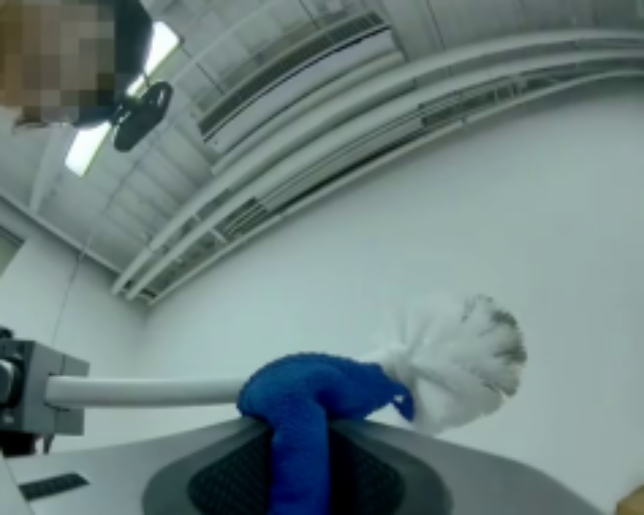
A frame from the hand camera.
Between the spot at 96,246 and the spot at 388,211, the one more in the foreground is the spot at 388,211.
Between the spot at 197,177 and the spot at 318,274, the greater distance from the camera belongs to the spot at 197,177.
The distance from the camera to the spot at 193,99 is 1.30 m.
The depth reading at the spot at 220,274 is 1.74 m.
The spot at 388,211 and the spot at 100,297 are 2.74 m apart.
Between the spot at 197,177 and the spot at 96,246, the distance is 1.46 m.
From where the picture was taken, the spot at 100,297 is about 1.74 m away.
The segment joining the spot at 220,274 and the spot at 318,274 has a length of 0.96 m.
